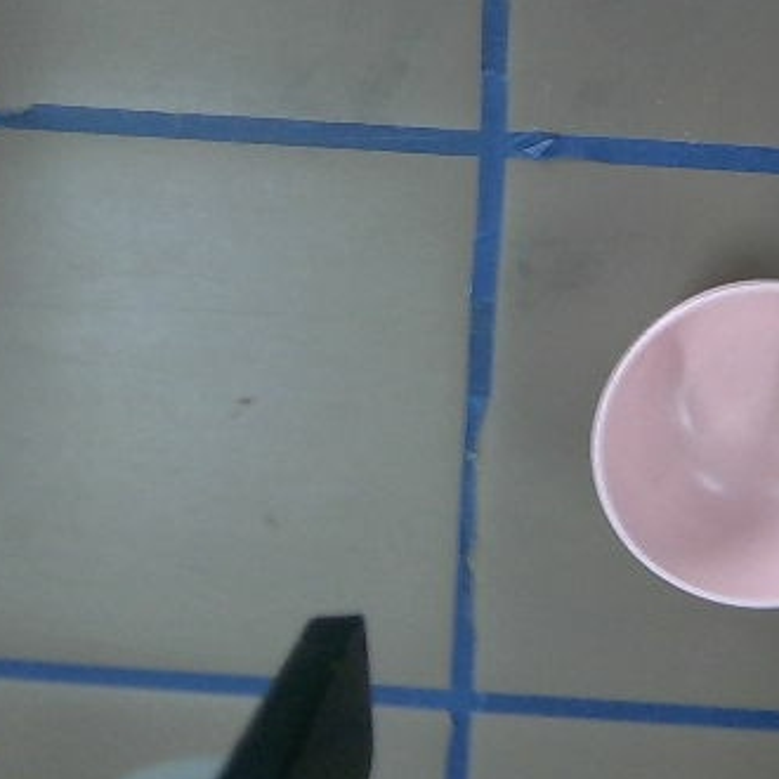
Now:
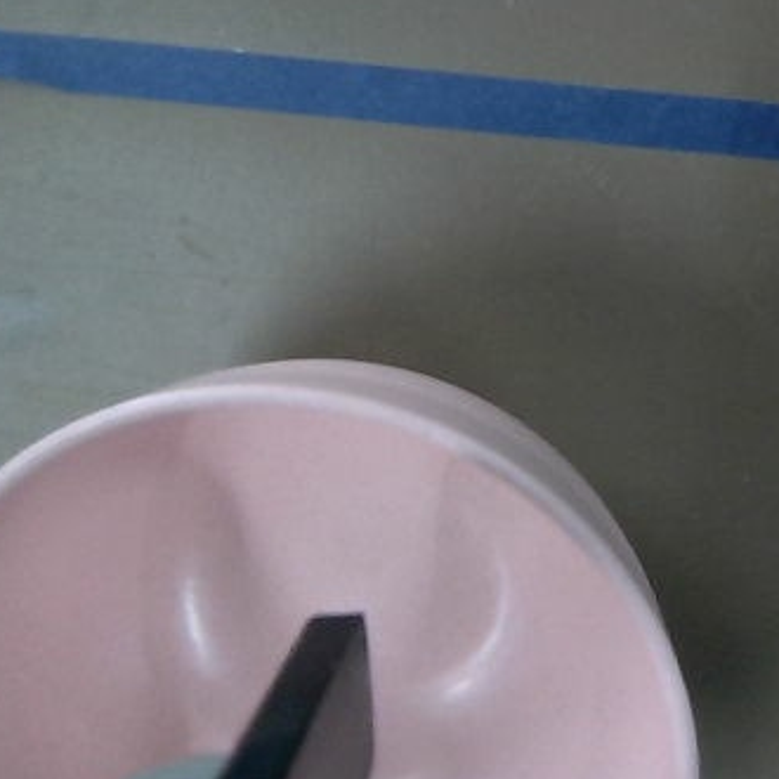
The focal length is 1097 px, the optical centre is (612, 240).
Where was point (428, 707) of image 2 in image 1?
[778, 454]
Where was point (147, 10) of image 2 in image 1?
[651, 124]
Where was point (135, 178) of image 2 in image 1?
[639, 203]
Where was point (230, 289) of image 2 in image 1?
[682, 255]
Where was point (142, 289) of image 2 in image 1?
[639, 257]
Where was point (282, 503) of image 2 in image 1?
[706, 359]
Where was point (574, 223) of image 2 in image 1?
out of view
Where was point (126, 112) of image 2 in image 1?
[637, 172]
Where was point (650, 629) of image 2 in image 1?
out of view
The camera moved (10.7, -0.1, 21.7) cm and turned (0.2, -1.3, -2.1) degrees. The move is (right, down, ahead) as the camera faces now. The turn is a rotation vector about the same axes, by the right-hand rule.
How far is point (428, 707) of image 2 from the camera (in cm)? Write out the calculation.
Same point in image 1: (778, 454)
Lens distortion: small
With the camera's turn undone = (778, 454) rotated by (-0.2, 1.3, 2.1) degrees = (796, 465)
Parallax in x = 796 - 428 = 368 px
Pixels from centre = 796 - 612 = 184 px
Depth = (focal length · move right - pixels from centre · move ahead) / parallax = (1097 · 10.7 - 184 · 21.7) / 368 = (11737.9 - 3992.8) / 368 = 7745.1 / 368 = 21.0 cm
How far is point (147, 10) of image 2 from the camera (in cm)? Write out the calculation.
Same point in image 1: (651, 124)
Lens distortion: small
With the camera's turn undone = (651, 124) rotated by (-0.2, 1.3, 2.1) degrees = (680, 130)
Parallax in x = 680 - 147 = 533 px
Pixels from centre = 680 - 612 = 68 px
Depth = (focal length · move right - pixels from centre · move ahead) / parallax = (1097 · 10.7 - 68 · 21.7) / 533 = (11737.9 - 1475.6) / 533 = 10262.3 / 533 = 19.3 cm
